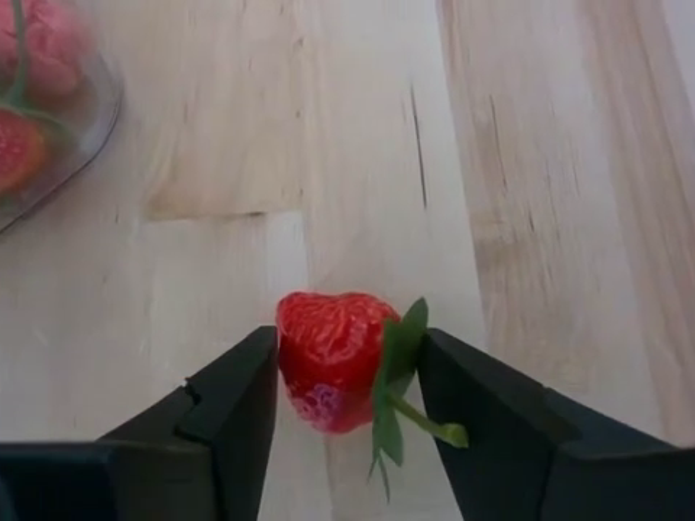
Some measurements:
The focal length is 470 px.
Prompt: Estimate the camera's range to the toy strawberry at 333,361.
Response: 9.9 centimetres

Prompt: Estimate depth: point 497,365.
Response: 8.6 centimetres

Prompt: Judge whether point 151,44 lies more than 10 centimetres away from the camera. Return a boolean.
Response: True

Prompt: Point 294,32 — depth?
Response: 13.7 centimetres

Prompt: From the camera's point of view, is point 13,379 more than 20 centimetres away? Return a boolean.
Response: False

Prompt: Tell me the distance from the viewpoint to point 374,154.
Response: 13.4 centimetres

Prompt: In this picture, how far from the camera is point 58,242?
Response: 11.7 centimetres

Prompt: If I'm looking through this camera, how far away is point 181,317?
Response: 11.8 centimetres

